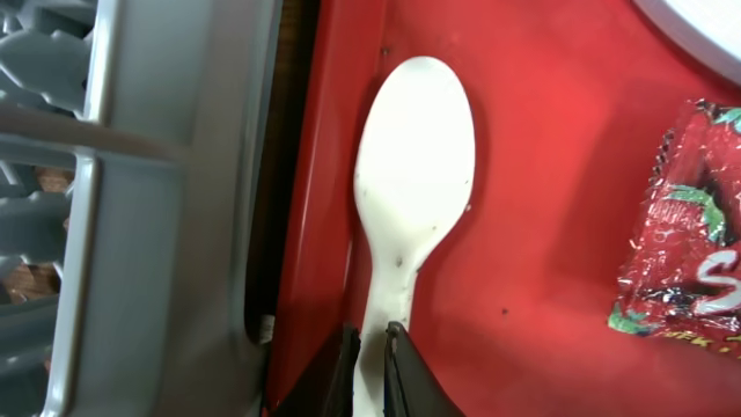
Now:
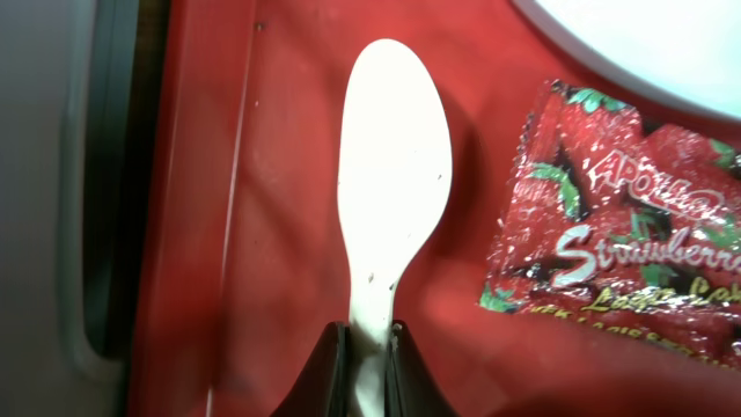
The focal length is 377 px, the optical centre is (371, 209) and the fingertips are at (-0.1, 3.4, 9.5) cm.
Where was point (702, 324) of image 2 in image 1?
out of view
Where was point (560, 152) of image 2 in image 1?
[705, 174]
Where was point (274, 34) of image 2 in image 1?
[398, 57]
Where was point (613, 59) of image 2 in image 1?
out of view
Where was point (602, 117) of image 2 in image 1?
out of view
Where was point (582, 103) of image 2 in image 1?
[733, 123]
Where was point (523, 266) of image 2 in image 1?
[659, 290]
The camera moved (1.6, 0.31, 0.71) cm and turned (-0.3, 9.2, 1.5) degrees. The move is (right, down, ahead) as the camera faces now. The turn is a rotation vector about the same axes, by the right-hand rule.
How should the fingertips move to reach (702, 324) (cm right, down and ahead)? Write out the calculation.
In image 1: out of view, so can't triangulate
Depth ≈ 8.4 cm
Right of the camera = (x − centre x) × depth / focal length = (702 − 371) × 8.4 / 377 = 7.4 cm
Down from the camera = (y − centre y) × depth / focal length = (324 − 209) × 8.4 / 377 = 2.6 cm
Offset = (right, down, depth) − fingertips = (7.4, 2.6, 8.4) − (-0.1, 3.4, 9.5) = (7.5, -0.8, -1.1) cm
Would the fingertips close on that exact spot? no
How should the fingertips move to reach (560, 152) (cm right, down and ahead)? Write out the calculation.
In image 1: (705, 174)
Lens distortion: small
Corrected for the turn = (705, 174) rotated by (0.3, -9.2, -1.5) degrees = (609, 169)
Disparity in x = 609 − 560 = 49 px
Pixels from centre = 609 − 371 = 238 px
Depth = (focal length × move right − pixels from centre × move ahead) / disparity = (377 × 1.6 − 238 × 0.71) / 49 = (603.2 − 168.98) / 49 = 434.22 / 49 = 8.9 cm
Right of the camera = (x − centre x) × depth / focal length = (560 − 371) × 8.9 / 377 = 4.5 cm
Down from the camera = (y − centre y) × depth / focal length = (152 − 209) × 8.9 / 377 = -1.3 cm
Offset = (right, down, depth) − fingertips = (4.5, -1.3, 8.9) − (-0.1, 3.4, 9.5) = (4.6, -4.7, -0.6) cm
Would the fingertips close on that exact spot? no
